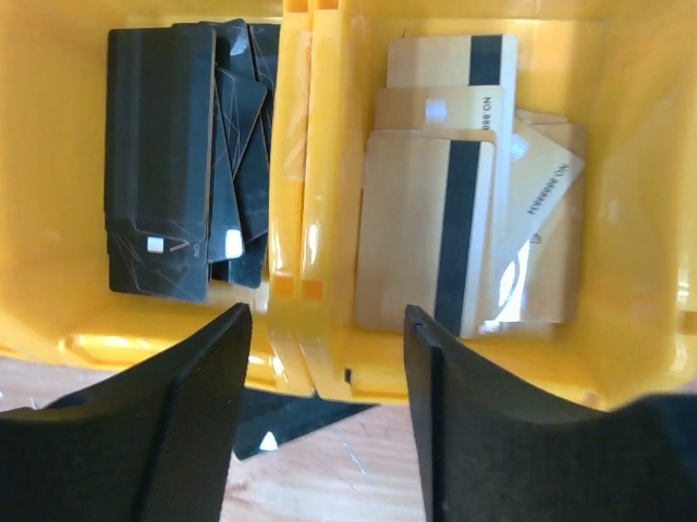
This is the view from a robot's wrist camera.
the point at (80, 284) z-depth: 20.7 cm
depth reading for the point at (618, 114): 18.0 cm
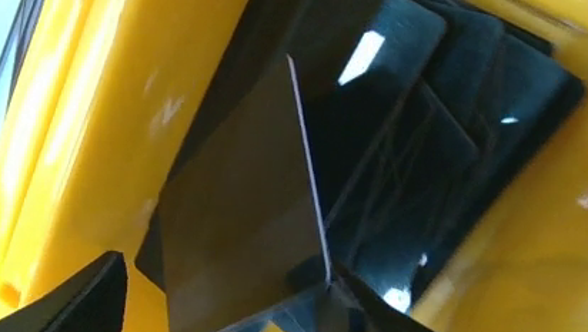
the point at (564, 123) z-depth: 16.6 cm
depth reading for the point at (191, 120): 18.3 cm
